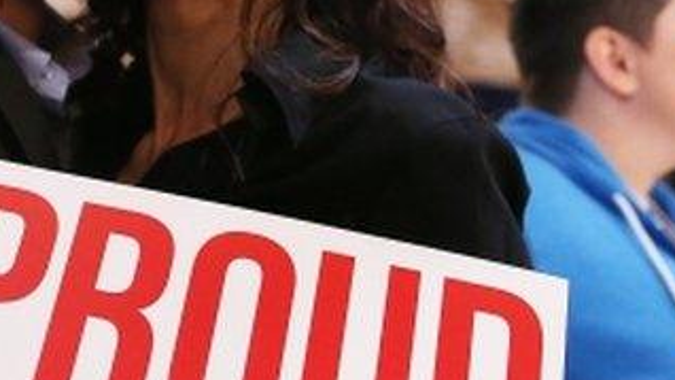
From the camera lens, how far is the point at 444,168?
3.71 feet

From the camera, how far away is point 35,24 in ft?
4.92

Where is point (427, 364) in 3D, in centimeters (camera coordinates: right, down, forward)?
(6, 12, 96)

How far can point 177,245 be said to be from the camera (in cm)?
97

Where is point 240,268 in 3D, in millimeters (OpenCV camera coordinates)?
(-67, 54, 967)

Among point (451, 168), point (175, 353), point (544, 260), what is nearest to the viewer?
point (175, 353)

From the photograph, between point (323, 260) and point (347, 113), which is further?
point (347, 113)

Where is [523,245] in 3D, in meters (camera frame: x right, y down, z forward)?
(0.16, 0.05, 1.15)

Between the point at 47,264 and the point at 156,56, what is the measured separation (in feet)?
2.02

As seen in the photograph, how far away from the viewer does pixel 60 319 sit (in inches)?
37.0

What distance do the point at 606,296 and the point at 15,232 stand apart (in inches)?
38.2

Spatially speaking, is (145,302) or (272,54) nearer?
(145,302)

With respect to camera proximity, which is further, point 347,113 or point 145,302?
point 347,113

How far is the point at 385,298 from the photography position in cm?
97

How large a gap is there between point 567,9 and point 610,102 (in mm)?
184

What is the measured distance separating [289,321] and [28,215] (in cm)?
19

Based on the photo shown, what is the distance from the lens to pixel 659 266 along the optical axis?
1825 mm

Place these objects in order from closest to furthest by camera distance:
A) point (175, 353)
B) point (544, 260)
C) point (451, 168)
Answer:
point (175, 353)
point (451, 168)
point (544, 260)

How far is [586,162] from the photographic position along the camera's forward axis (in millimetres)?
1954

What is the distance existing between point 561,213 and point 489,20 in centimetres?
844

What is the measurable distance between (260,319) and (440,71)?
521mm

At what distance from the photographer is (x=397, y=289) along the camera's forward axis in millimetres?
977

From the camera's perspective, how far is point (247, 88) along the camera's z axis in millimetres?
1237
